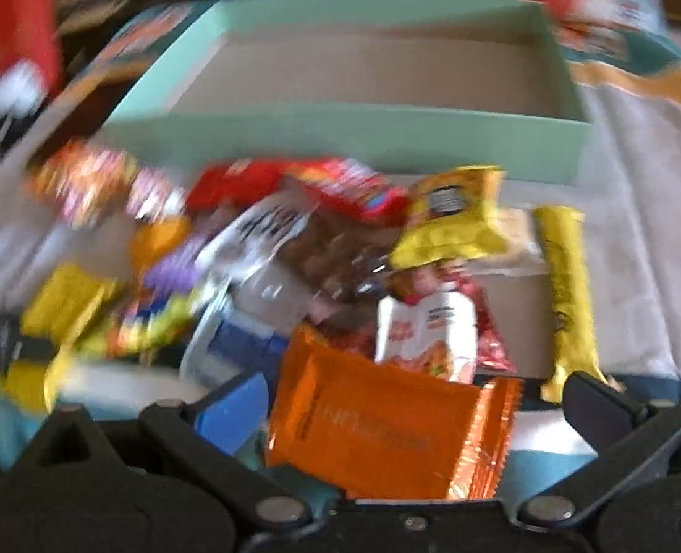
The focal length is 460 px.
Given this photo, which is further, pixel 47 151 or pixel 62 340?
pixel 47 151

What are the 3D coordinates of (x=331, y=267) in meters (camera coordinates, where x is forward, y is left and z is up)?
(0.271, 0.005, 0.005)

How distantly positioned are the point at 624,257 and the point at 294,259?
238 mm

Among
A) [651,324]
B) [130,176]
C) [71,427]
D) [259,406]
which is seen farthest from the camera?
[130,176]

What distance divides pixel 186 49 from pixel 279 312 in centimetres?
36.8

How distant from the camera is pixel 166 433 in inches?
3.12

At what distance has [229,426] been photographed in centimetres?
10.6

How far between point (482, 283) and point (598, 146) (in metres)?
0.233

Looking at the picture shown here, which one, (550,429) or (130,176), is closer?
(550,429)

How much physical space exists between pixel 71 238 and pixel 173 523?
37.1 centimetres

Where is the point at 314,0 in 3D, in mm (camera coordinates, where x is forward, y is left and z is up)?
(501, 44, 341)

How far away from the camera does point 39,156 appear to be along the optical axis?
0.443 meters

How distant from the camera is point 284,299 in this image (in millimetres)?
262

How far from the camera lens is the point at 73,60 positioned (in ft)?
2.376

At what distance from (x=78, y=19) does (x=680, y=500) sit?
99.7 centimetres

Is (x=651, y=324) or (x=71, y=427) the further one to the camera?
(x=651, y=324)

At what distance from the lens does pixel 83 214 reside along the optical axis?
0.328 meters

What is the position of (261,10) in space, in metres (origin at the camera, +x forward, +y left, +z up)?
(0.517, 0.114, 0.338)

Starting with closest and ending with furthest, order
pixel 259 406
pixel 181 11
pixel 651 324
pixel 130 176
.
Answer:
1. pixel 259 406
2. pixel 651 324
3. pixel 130 176
4. pixel 181 11

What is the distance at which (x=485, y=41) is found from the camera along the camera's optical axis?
0.495 meters

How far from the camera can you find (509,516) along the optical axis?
0.173 ft

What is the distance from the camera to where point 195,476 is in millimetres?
68

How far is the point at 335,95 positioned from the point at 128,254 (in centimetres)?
25.7
